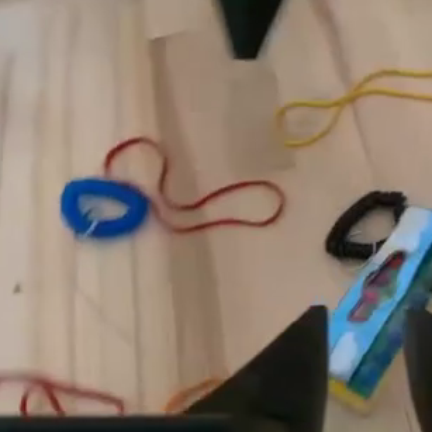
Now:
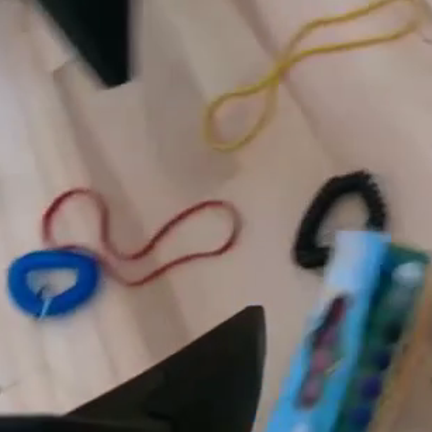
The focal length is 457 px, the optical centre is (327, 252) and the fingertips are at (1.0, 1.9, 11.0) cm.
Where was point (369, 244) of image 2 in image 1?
[431, 220]
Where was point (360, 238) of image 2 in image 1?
[426, 214]
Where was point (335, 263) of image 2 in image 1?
[400, 228]
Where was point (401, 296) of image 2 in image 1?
out of view
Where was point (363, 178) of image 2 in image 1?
[400, 198]
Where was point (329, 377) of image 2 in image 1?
[377, 305]
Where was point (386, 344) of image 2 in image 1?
[426, 291]
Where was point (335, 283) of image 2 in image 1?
[396, 242]
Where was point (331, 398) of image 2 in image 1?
[377, 319]
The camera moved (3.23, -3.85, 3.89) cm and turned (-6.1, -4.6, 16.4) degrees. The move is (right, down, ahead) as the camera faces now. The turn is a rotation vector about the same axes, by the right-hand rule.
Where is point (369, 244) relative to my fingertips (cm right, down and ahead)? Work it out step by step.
Match in image 1: (431, 220)
Lens distortion: small
Corrected for the turn = (431, 220) rotated by (6.1, 4.6, -16.4) degrees = (451, 135)
Shift in y = 135 - 244 = -109 px
Pixels from centre = 135 - 252 = -117 px
Depth = (focal length * move down - pixels from centre * move ahead) / shift = (457 * (-3.85) - (-117) * 3.89) / (-109) = (-1759.45 - (-455.13)) / (-109) = -1304.32 / (-109) = 12.0 cm
Right of the camera = (x - centre x) * depth / focal length = (369 - 327) * 12.0 / 457 = 1.1 cm
Down from the camera = (y - centre y) * depth / focal length = (244 - 252) * 12.0 / 457 = -0.2 cm
Offset = (right, down, depth) - fingertips = (1.1, -0.2, 12.0) - (1.0, 1.9, 11.0) = (0.1, -2.1, 1.0) cm
Between the fingers? no
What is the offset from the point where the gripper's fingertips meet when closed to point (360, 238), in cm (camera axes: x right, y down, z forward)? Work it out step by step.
Match in image 1: (426, 214)
Lens distortion: small
Corrected for the turn = (426, 214) rotated by (6.1, 4.6, -16.4) degrees = (444, 131)
Shift in y = 131 - 238 = -107 px
Pixels from centre = 131 - 252 = -121 px
Depth = (focal length * move down - pixels from centre * move ahead) / shift = (457 * (-3.85) - (-121) * 3.89) / (-107) = (-1759.45 - (-470.69)) / (-107) = -1288.76 / (-107) = 12.0 cm
Right of the camera = (x - centre x) * depth / focal length = (360 - 327) * 12.0 / 457 = 0.9 cm
Down from the camera = (y - centre y) * depth / focal length = (238 - 252) * 12.0 / 457 = -0.4 cm
Offset = (right, down, depth) - fingertips = (0.9, -0.4, 12.0) - (1.0, 1.9, 11.0) = (-0.1, -2.3, 1.0) cm
Between the fingers? no
